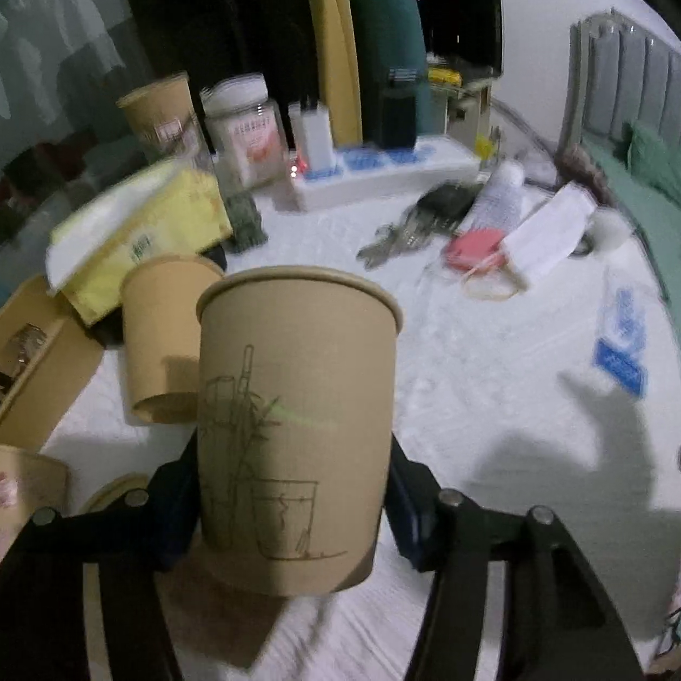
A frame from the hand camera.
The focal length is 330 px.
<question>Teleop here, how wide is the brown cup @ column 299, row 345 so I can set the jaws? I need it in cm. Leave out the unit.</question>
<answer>5.5</answer>
